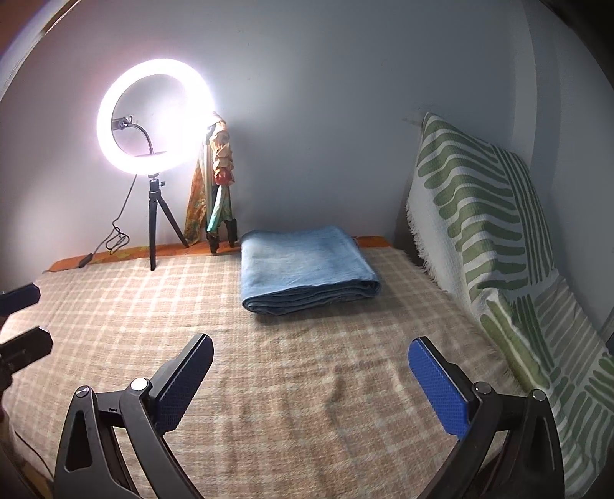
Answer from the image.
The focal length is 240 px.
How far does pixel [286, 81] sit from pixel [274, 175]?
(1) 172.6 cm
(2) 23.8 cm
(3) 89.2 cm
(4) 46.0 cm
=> (2)
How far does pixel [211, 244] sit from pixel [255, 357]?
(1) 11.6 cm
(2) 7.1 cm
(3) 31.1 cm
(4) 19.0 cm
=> (3)
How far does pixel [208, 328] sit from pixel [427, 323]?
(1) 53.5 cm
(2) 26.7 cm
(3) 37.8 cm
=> (3)
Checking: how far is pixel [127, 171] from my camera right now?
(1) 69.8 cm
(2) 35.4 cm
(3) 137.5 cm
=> (2)
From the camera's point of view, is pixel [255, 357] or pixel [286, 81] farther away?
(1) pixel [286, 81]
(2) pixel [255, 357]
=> (1)
